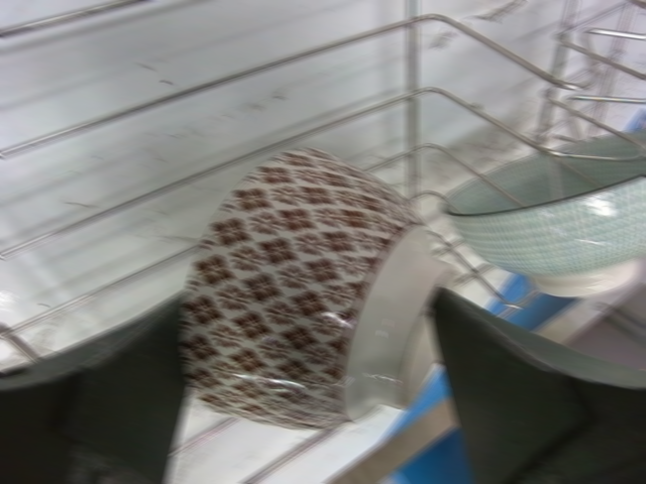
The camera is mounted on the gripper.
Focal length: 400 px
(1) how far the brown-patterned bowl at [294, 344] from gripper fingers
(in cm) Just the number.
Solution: 4
